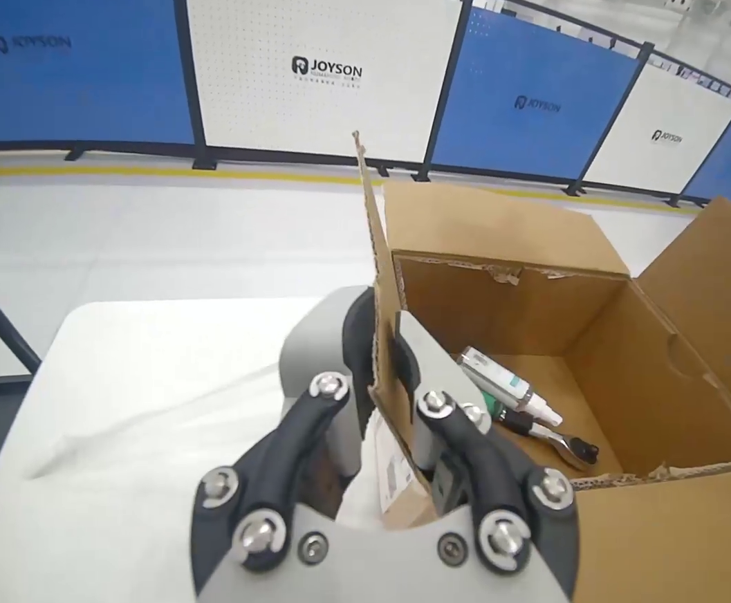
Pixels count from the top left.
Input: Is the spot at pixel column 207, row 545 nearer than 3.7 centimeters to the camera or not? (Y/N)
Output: N
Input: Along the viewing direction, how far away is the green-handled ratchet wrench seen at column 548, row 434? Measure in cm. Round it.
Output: The depth is 37 centimeters.
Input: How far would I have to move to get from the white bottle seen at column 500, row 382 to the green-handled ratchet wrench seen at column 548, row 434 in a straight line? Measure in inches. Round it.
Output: Best guess: 3 inches.
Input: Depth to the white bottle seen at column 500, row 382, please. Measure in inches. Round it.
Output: That's 15 inches.
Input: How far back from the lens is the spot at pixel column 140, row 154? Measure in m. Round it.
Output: 2.08 meters or so.
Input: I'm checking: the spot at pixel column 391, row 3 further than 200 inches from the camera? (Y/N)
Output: N
